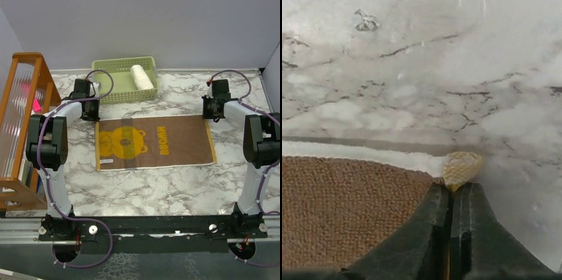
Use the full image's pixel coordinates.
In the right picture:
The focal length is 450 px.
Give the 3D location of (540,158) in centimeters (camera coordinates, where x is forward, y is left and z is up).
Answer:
(14.5, -3.9, -0.6)

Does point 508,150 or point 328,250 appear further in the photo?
point 328,250

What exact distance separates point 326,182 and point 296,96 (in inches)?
1.23

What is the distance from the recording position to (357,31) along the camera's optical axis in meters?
0.15

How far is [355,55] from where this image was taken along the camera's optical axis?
0.15m

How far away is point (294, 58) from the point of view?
0.15m

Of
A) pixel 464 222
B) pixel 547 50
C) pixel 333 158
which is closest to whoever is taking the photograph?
pixel 464 222

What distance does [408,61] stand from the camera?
0.15 meters

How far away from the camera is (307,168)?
6.39 inches

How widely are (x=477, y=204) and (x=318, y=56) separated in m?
0.07

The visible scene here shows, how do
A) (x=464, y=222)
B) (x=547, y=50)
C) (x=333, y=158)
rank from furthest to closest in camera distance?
(x=333, y=158) → (x=547, y=50) → (x=464, y=222)

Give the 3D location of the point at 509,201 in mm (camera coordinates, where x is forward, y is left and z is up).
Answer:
(150, -30, -21)

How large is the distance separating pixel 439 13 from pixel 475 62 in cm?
1.9

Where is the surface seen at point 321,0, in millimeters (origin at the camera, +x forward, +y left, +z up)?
(147, 31, 44)

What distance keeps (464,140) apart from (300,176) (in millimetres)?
60

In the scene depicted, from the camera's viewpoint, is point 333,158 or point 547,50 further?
point 333,158

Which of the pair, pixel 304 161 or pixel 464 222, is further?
pixel 304 161

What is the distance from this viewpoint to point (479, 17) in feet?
0.45

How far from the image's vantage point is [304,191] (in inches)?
6.50

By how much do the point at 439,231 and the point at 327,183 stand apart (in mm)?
70

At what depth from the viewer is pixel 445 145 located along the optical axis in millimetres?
150

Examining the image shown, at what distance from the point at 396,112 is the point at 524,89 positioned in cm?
4.2

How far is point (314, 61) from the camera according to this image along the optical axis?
152 millimetres
